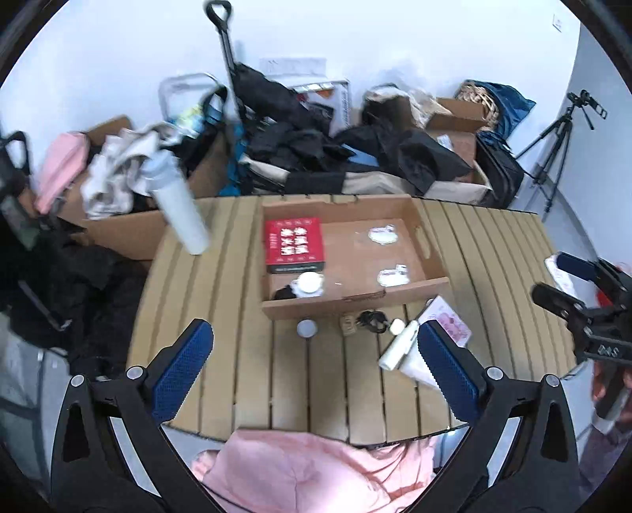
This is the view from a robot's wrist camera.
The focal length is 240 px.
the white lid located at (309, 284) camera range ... 42cm
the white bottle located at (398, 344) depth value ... 35cm
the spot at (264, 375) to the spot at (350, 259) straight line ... 27cm
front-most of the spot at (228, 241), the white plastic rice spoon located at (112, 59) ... white plastic rice spoon not visible
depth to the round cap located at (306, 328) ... 39cm
